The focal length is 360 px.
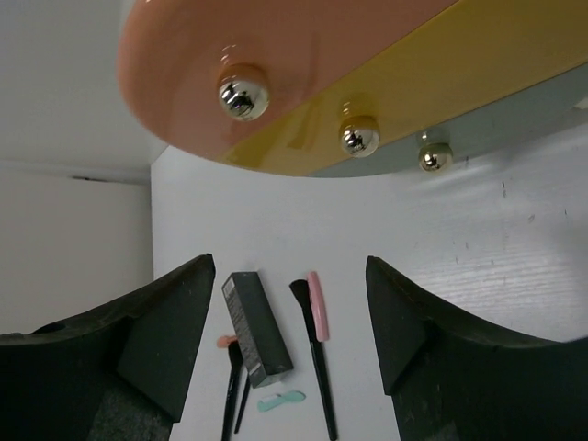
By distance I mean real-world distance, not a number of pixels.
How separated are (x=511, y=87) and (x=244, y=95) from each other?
0.126 metres

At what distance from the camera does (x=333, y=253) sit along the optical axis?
1.320 feet

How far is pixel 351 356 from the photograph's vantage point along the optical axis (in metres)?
0.373

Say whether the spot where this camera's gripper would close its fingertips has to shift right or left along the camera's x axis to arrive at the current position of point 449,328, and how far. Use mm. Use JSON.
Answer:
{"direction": "right", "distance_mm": 37}

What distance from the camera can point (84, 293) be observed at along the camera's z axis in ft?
2.789

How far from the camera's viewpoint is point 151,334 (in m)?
0.089

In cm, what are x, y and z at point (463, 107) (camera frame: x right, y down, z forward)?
(8.4, -5.8, 18.7)

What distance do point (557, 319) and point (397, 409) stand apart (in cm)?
19.6

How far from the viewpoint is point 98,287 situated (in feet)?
2.855

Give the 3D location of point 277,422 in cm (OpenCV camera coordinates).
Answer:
(-3.3, 26.6, 46.5)

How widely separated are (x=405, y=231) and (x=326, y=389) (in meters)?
0.199

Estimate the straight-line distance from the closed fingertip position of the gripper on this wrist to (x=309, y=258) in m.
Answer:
0.287

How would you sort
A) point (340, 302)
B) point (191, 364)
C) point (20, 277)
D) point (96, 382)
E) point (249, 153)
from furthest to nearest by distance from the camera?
point (20, 277) → point (340, 302) → point (249, 153) → point (191, 364) → point (96, 382)

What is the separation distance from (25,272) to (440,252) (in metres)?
0.888

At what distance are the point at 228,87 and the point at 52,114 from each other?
0.695 m

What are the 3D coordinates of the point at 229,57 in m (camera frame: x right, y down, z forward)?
(-0.030, -0.066, 0.147)

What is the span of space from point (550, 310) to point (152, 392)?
25.3 cm

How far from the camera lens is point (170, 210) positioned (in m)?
0.821

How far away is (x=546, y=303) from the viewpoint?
240 mm

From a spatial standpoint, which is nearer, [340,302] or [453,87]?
[453,87]

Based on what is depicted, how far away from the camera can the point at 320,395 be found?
0.406 meters

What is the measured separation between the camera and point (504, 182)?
0.265m

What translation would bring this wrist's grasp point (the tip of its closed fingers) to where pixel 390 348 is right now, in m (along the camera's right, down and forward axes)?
(0.032, 0.020, -0.041)

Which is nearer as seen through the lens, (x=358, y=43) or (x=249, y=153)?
(x=358, y=43)

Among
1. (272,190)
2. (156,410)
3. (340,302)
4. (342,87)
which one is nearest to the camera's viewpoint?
(156,410)

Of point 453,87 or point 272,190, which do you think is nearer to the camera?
point 453,87

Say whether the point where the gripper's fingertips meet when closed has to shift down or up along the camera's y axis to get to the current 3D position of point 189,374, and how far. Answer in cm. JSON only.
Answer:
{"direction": "down", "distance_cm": 3.4}
